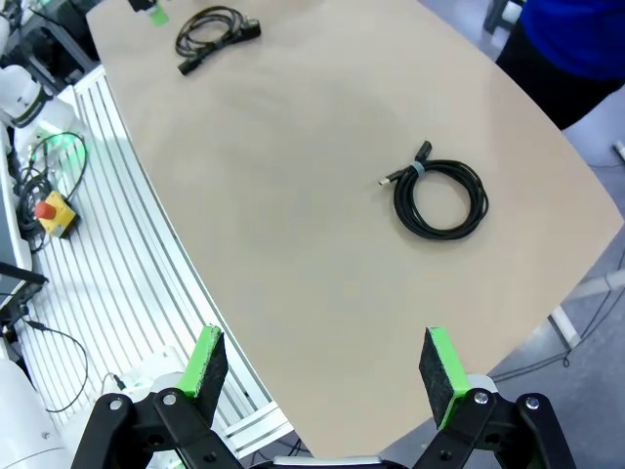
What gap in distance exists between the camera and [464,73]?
507 mm

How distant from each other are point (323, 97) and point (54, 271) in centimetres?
70.0

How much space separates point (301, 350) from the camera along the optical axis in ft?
1.414

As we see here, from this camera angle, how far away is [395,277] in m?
0.441

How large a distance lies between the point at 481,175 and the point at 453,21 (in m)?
1.733

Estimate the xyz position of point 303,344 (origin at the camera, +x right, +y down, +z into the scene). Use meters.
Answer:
(-0.011, 0.127, 0.432)

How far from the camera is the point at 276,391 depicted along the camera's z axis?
42.1cm

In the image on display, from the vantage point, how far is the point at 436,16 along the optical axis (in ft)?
1.793

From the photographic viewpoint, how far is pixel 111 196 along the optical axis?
691 millimetres

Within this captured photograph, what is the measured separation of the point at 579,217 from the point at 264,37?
61.6 cm

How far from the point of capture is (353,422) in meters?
0.401

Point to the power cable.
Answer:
[210,28]

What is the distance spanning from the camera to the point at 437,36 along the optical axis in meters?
0.533

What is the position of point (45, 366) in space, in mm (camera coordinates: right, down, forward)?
(-613, 285, 610)

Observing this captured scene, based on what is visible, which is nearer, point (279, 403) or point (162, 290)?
point (279, 403)

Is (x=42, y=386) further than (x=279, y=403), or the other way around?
(x=42, y=386)

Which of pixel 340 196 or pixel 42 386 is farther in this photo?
pixel 42 386

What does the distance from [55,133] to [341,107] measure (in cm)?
75.0
